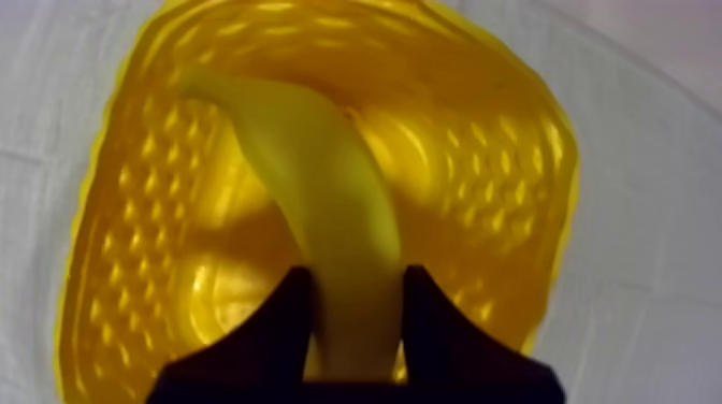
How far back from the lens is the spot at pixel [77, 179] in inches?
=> 8.2
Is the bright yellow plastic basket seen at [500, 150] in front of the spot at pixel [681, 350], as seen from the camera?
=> yep
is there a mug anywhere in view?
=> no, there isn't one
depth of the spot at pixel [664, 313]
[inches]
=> 12.2
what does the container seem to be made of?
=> it looks like shiny plastic.
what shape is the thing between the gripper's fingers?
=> it's long and curved, with a narrow tip at one end.
